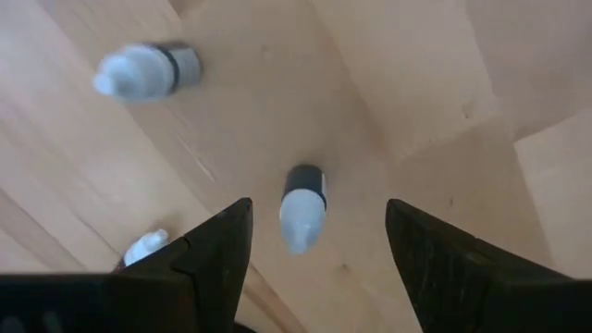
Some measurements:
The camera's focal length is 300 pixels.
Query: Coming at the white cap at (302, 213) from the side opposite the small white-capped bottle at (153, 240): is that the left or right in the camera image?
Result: Right.
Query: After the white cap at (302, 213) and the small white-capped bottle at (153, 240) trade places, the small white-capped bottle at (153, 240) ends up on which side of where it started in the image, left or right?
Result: Right.
